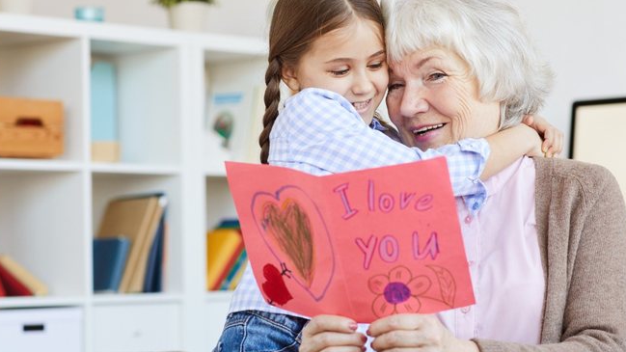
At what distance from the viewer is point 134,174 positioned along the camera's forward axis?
3.96m

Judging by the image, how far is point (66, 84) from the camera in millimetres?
3730

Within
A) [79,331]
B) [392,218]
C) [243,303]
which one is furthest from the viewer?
[79,331]

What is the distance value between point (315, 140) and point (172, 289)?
7.93 ft

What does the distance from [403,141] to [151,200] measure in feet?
7.28

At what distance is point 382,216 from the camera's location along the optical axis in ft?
3.96

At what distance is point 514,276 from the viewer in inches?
60.1

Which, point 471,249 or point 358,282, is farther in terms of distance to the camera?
point 471,249

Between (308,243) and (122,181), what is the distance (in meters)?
2.86

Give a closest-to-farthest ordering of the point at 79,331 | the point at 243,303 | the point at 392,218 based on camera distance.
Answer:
the point at 392,218, the point at 243,303, the point at 79,331

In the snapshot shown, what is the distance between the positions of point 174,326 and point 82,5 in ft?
5.02

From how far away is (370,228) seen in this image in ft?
3.96

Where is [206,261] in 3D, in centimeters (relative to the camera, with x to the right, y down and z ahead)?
(-39, 31, 399)

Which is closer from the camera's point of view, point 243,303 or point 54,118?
point 243,303

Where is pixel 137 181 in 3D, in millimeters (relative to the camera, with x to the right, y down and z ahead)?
(-633, 21, 3973)

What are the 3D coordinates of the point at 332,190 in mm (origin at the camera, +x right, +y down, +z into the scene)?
(21, 16, 1212)

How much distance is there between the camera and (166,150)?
389 centimetres

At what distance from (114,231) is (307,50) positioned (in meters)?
2.38

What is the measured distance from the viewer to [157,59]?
12.9ft

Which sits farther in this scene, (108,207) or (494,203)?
(108,207)

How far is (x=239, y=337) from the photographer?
1509 mm

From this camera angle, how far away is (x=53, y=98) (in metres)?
3.77

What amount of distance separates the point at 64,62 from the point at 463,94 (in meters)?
2.37
